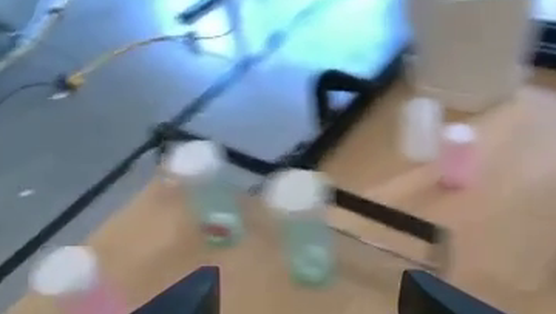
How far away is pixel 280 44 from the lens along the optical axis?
2.565 m

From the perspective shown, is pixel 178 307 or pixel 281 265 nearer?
pixel 178 307

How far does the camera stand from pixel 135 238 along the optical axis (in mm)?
308

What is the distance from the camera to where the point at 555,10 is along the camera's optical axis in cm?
68.2

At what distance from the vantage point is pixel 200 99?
2294 millimetres

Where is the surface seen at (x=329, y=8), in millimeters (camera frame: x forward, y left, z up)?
(2766, -273, 783)

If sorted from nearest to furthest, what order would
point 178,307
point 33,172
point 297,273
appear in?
point 178,307 < point 297,273 < point 33,172

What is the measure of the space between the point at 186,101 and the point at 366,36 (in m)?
0.925

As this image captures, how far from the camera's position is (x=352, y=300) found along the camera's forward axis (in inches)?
9.84

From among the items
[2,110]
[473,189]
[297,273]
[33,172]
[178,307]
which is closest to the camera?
[178,307]

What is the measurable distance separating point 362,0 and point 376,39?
407 millimetres

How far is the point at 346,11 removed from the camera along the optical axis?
2.707 m

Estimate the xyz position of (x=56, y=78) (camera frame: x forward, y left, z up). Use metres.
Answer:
(2.678, 1.181, 0.415)

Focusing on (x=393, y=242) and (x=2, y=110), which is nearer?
(x=393, y=242)

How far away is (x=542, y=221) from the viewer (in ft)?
1.462

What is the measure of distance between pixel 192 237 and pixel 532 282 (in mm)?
283

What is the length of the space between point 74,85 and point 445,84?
2392 millimetres

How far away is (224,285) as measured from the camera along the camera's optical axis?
0.270m

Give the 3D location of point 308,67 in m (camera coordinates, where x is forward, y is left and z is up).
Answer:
(2.376, -0.137, 0.409)

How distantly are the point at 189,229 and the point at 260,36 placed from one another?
244.2cm

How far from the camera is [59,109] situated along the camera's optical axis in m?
2.463

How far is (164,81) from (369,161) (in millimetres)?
2085
